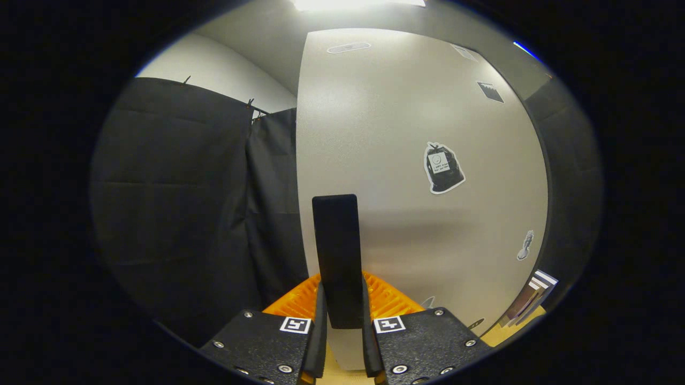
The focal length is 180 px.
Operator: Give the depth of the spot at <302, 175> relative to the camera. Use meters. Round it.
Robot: 0.18 m from the camera.
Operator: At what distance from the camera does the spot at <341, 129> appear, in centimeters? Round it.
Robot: 18 cm or so.
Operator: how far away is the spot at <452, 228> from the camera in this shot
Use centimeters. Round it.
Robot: That's 17 cm.
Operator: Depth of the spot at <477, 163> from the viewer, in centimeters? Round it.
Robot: 17 cm, roughly.
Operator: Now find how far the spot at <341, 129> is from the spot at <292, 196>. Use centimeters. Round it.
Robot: I get 33 cm.
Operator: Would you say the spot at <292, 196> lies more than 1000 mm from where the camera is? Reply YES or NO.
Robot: NO
